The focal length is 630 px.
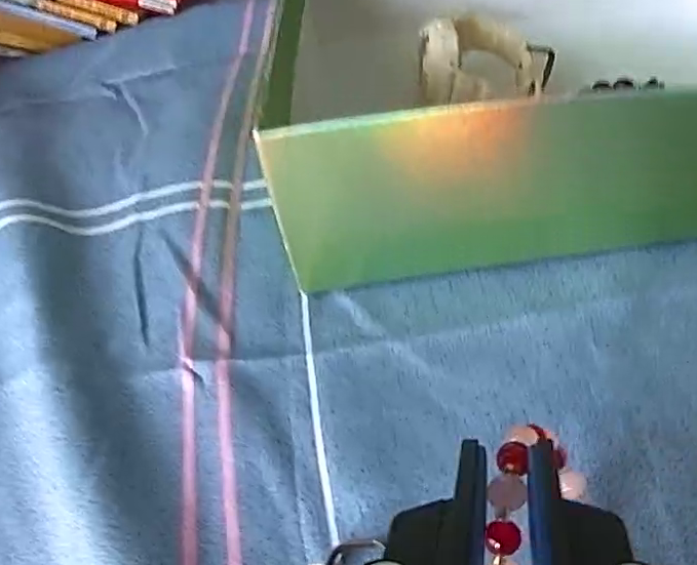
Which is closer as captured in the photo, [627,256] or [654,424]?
[654,424]

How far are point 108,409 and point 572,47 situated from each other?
0.297 meters

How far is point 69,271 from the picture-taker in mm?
267

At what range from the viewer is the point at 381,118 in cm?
17.9

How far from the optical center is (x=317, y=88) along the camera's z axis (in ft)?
1.017

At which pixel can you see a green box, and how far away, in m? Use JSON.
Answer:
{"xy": [585, 189], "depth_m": 0.200}

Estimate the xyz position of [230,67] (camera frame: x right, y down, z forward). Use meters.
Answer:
(-0.076, -0.128, 0.364)

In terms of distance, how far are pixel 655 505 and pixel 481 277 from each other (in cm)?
10.4

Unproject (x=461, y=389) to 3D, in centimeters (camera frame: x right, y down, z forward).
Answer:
(3.6, 3.4, 20.0)

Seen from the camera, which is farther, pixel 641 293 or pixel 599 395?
pixel 641 293

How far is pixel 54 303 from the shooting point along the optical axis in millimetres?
253

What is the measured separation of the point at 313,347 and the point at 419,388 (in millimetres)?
42

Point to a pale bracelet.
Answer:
[465, 55]

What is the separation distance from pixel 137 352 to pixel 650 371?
18.6 cm

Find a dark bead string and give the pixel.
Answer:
(621, 86)

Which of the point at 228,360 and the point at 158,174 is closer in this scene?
the point at 228,360

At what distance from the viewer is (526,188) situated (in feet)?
0.650

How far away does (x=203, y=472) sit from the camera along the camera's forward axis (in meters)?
0.196

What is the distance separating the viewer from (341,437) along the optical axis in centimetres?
19.5

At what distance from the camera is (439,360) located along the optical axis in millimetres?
208
